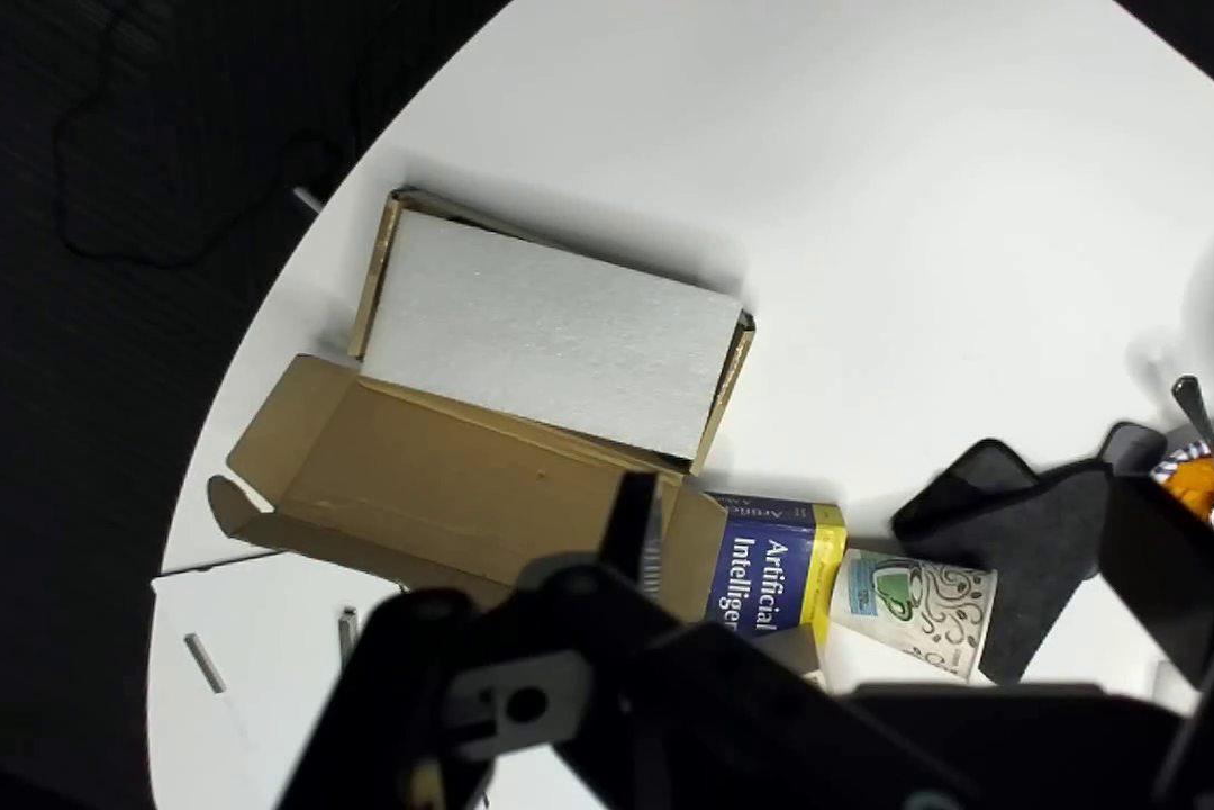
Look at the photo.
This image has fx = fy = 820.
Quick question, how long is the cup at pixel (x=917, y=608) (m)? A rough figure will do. 0.12 meters
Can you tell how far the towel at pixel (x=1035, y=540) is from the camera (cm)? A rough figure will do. 65 centimeters
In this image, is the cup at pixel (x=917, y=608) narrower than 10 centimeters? Yep
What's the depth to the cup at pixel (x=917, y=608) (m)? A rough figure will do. 0.61 meters
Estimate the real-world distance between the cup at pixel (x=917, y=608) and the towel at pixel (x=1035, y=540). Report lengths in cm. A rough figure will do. 12 centimeters
